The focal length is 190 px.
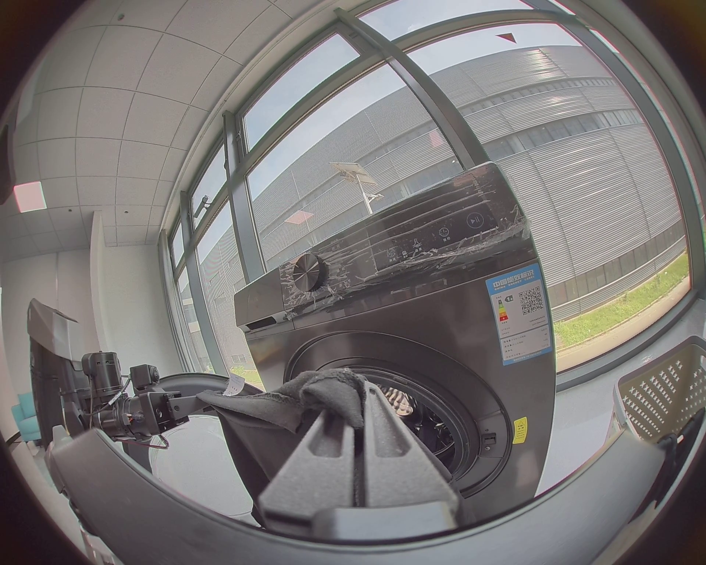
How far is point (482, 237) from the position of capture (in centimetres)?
18.0

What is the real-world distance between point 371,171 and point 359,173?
74 mm

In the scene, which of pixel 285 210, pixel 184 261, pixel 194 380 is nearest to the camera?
pixel 194 380

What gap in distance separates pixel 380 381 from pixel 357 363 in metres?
0.047

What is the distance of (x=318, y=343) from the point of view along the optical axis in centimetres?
32.2

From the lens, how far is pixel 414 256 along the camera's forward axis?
8.62 inches

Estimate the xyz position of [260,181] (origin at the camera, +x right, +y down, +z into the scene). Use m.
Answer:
(-0.787, -0.836, 1.386)

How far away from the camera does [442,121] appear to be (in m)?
0.641

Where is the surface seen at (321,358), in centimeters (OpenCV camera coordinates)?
(-6.0, 13.9, 32.9)

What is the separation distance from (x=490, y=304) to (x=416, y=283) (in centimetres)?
9.2

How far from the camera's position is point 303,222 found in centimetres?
118.2

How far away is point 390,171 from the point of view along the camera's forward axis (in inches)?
34.67

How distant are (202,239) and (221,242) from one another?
652mm

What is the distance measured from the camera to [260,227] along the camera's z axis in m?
1.417

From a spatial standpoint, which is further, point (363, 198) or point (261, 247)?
point (261, 247)

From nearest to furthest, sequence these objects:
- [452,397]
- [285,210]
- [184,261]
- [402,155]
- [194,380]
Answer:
[452,397] < [194,380] < [402,155] < [285,210] < [184,261]

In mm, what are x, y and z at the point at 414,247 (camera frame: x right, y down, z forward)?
(71, -42, 220)

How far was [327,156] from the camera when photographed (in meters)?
1.059

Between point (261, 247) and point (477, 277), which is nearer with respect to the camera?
point (477, 277)

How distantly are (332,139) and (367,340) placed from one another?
4.089ft

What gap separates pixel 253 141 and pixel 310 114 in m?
0.677

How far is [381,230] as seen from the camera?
0.803ft

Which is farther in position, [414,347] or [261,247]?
[261,247]
